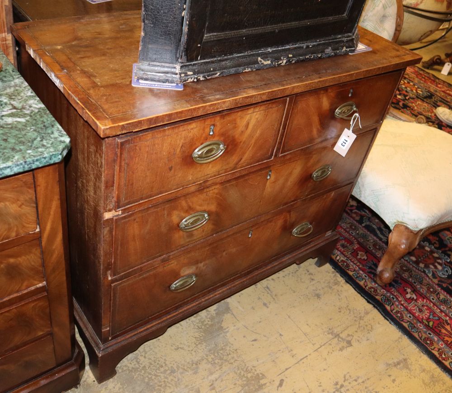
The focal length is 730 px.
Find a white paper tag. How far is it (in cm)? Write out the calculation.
Pixel: (345, 142)
Edge pixels: (339, 153), (350, 130)
Apparent span = √((350 − 339)² + (153 − 130)²) = 25 px
True span ≈ 7.6 cm
Depth = focal length × true span ÷ apparent span = 730 × 7.6 ÷ 25 = 221.9 cm
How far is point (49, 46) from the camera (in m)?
1.793
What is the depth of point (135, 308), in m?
2.101
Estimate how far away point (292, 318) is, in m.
2.525
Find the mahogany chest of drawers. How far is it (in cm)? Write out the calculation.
Pixel: (195, 172)
Edge pixels: (70, 218), (417, 60)
Apparent span = √((417 − 70)² + (218 − 60)²) = 381 px
True span ≈ 102.3 cm
Depth = focal length × true span ÷ apparent span = 730 × 102.3 ÷ 381 = 196.0 cm
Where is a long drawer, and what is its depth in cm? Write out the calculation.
Pixel: (230, 203)
Edge pixels: (114, 248), (367, 149)
Apparent span = √((367 − 114)² + (248 − 149)²) = 272 px
True span ≈ 76.7 cm
Depth = focal length × true span ÷ apparent span = 730 × 76.7 ÷ 272 = 205.8 cm
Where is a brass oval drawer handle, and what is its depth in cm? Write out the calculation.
Pixel: (209, 152)
Edge pixels: (193, 158), (224, 144)
Apparent span = √((224 − 193)² + (158 − 144)²) = 34 px
True span ≈ 8.8 cm
Depth = focal length × true span ÷ apparent span = 730 × 8.8 ÷ 34 = 188.9 cm
